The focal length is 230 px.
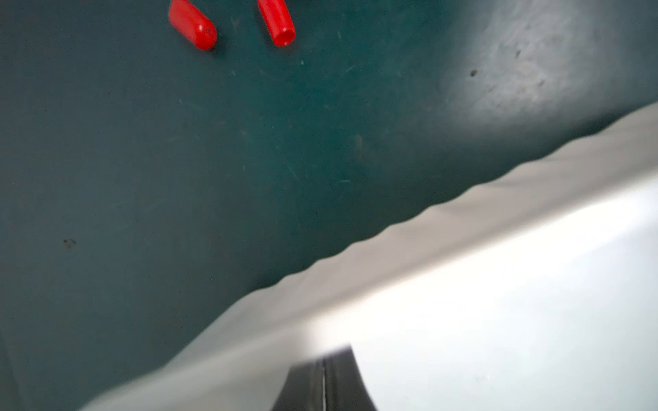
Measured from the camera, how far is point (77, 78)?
10.6cm

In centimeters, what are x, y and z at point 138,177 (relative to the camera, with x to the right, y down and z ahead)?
(-8.8, -1.0, 10.8)

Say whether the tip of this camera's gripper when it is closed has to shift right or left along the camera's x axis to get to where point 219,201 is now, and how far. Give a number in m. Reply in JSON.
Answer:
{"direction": "left", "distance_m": 0.048}

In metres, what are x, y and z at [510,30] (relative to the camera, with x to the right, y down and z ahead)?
(0.065, -0.056, 0.081)

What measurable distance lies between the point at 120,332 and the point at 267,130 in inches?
5.04

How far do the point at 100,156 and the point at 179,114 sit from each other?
47mm

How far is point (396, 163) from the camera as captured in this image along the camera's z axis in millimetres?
92

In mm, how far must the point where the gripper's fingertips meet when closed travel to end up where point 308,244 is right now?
34

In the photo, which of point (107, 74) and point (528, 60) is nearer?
point (528, 60)

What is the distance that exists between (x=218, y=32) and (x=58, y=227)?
0.124 metres

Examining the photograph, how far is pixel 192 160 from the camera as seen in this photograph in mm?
103

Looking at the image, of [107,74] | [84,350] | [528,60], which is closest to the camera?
[528,60]

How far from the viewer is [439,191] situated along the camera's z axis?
9.1 cm

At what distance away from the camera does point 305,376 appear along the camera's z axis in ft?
0.210

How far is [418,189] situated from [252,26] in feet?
0.297

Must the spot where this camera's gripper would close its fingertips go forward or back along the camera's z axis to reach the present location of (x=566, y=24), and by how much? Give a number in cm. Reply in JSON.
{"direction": "back", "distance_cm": 1.7}

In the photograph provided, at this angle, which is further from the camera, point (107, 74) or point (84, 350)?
point (84, 350)

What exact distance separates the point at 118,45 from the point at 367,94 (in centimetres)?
11.1

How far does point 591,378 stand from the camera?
9.0 cm

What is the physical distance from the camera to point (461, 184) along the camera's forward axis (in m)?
0.089

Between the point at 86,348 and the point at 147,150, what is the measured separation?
112 mm

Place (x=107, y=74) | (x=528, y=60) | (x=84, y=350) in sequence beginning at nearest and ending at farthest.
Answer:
(x=528, y=60), (x=107, y=74), (x=84, y=350)

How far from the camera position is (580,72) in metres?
0.079

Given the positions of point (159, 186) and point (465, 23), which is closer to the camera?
point (465, 23)

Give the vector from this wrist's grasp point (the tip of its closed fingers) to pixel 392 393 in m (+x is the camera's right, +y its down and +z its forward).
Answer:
(0.029, 0.029, 0.006)

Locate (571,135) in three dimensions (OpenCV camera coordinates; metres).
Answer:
(0.088, -0.022, 0.082)

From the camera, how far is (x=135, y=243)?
0.113 m
